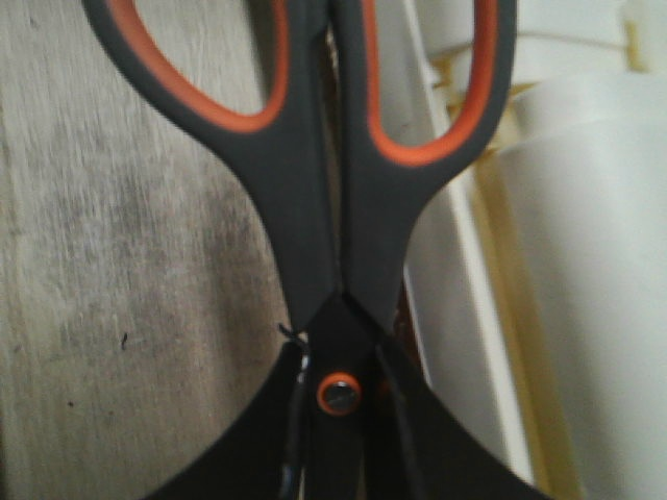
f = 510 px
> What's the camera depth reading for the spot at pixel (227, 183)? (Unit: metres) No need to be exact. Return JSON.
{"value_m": 0.22}
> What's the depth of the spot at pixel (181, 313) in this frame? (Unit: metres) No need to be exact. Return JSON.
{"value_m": 0.20}
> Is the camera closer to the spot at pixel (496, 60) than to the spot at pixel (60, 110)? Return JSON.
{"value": true}
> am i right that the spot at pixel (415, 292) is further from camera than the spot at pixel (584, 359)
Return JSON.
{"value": true}
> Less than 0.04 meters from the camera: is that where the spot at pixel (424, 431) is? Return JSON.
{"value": false}
